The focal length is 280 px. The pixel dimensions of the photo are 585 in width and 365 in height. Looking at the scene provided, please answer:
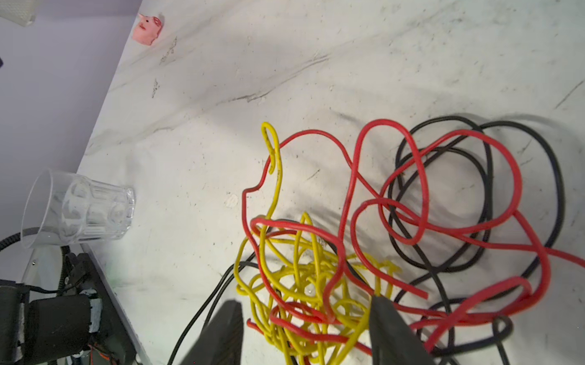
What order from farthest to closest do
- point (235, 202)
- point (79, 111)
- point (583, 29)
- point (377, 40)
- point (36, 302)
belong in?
point (79, 111), point (36, 302), point (235, 202), point (377, 40), point (583, 29)

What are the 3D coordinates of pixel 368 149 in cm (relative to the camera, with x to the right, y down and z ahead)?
(5.4, -2.2, 19.5)

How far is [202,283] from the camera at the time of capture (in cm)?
27.9

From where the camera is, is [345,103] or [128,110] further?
[128,110]

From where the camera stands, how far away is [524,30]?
5.83 inches

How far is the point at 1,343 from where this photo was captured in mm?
286

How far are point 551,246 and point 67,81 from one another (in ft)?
2.23

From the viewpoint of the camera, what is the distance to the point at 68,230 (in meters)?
0.33

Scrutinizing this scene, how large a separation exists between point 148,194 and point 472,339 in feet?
1.16

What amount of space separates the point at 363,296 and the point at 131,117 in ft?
1.36

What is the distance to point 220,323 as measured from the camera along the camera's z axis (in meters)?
0.09

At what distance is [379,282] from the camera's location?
0.18 meters

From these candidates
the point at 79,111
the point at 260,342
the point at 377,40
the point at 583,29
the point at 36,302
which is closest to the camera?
the point at 583,29

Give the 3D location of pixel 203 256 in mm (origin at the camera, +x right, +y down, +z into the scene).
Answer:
(-85, 65, 284)

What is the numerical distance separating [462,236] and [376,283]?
0.06 meters

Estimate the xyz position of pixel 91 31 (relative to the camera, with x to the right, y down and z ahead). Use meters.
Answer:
(-0.363, -0.257, 0.501)

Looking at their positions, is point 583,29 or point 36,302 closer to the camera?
point 583,29

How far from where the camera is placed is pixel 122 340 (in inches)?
13.07

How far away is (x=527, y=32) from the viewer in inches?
5.79

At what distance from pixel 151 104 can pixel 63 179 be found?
0.14 meters

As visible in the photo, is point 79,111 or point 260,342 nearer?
point 260,342

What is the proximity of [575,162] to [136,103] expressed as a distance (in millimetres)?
493

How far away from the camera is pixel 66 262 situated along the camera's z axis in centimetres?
43.7
